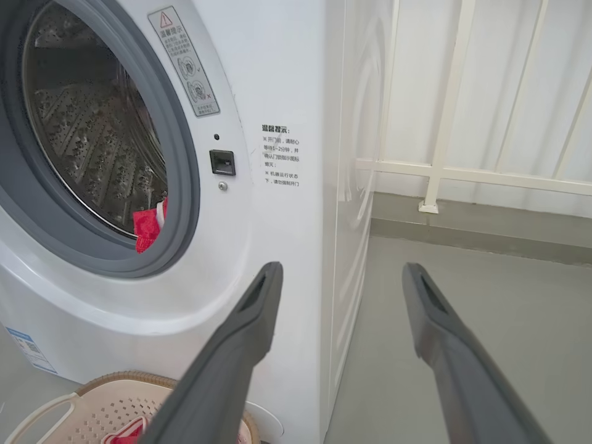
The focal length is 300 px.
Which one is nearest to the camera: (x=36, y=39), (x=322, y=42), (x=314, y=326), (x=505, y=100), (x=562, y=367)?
(x=322, y=42)

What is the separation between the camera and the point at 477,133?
916mm

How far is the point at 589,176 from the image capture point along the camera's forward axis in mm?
853

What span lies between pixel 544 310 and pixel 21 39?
3.543 ft

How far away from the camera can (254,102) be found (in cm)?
21.5

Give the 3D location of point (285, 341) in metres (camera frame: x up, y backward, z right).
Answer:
(-0.127, -0.319, -0.011)

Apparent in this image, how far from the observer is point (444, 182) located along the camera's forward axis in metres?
1.059

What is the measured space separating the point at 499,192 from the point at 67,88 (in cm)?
122.2

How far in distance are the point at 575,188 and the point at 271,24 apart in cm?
112.5

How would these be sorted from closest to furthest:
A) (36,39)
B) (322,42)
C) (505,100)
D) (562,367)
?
1. (322,42)
2. (36,39)
3. (562,367)
4. (505,100)

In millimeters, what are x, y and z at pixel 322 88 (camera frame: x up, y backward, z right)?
(87, -196, 17)

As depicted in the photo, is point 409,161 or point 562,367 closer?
point 562,367

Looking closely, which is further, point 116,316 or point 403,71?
point 403,71

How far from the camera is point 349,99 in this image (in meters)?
0.253

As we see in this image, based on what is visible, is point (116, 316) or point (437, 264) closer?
point (116, 316)

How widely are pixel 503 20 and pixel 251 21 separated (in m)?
0.948

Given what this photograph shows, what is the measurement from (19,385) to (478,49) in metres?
1.354

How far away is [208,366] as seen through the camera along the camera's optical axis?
6.5 cm

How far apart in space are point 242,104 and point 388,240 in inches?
33.18

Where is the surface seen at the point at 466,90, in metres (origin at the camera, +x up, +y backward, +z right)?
(0.411, -0.873, 0.529)

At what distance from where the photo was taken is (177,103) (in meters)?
0.259

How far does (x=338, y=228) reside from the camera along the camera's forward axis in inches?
11.66

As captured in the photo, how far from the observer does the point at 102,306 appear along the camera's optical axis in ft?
1.424
